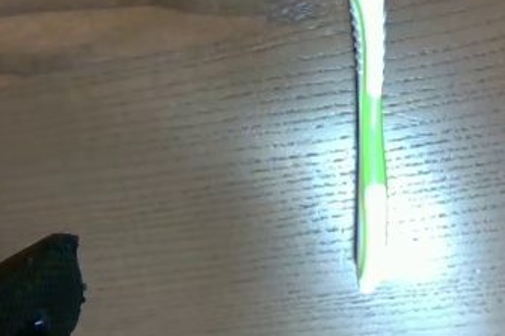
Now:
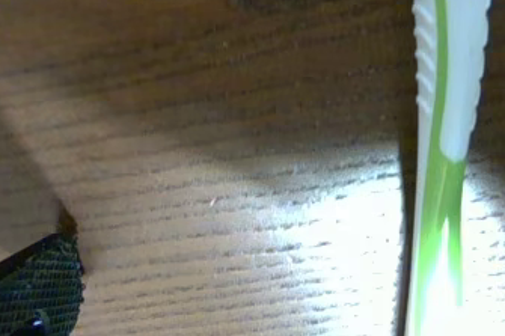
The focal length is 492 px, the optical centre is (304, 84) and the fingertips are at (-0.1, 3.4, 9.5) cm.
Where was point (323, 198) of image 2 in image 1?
[310, 127]
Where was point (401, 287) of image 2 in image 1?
[357, 183]
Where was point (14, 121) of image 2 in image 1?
[143, 81]
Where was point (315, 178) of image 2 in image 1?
[305, 114]
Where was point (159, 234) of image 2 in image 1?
[217, 148]
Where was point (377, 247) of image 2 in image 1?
[341, 156]
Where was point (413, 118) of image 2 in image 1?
[357, 79]
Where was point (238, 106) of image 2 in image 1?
[265, 73]
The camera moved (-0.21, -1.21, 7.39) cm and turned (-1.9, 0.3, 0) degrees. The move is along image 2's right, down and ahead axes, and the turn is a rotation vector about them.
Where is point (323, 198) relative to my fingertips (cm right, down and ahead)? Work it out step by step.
Same point in image 1: (310, 127)
Lens distortion: small
With the camera's turn undone = (310, 127) rotated by (1.9, -0.3, 0) degrees = (307, 111)
Parallax in y = 111 − 198 = -87 px
Pixels from centre = 111 − 84 = 27 px
Depth = (focal length × move down − pixels from centre × move ahead) ÷ parallax = (492 × (-1.21) − 27 × 7.39) ÷ (-87) = (-595.32 − 199.53) ÷ (-87) = -794.85 ÷ (-87) = 9.1 cm
Right of the camera = (x − centre x) × depth ÷ focal length = (323 − 304) × 9.1 ÷ 492 = 0.4 cm
Down from the camera = (y − centre y) × depth ÷ focal length = (198 − 84) × 9.1 ÷ 492 = 2.1 cm
From the fingertips = (right, down, depth) − fingertips = (0.4, 2.1, 9.1) − (-0.1, 3.4, 9.5) = (0.5, -1.3, -0.4) cm
Between the fingers? maybe
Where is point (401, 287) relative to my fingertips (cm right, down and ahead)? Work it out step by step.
Same point in image 1: (357, 183)
Lens distortion: small
With the camera's turn undone = (357, 183) rotated by (1.9, -0.3, 0) degrees = (354, 166)
Parallax in y = 166 − 287 = -121 px
Pixels from centre = 166 − 84 = 82 px
Depth = (focal length × move down − pixels from centre × move ahead) ÷ parallax = (492 × (-1.21) − 82 × 7.39) ÷ (-121) = (-595.32 − 605.98) ÷ (-121) = -1201.3 ÷ (-121) = 9.9 cm
Right of the camera = (x − centre x) × depth ÷ focal length = (401 − 304) × 9.9 ÷ 492 = 2.0 cm
Down from the camera = (y − centre y) × depth ÷ focal length = (287 − 84) × 9.9 ÷ 492 = 4.1 cm
From the fingertips = (right, down, depth) − fingertips = (2.0, 4.1, 9.9) − (-0.1, 3.4, 9.5) = (2.1, 0.7, 0.4) cm
Between the fingers? maybe
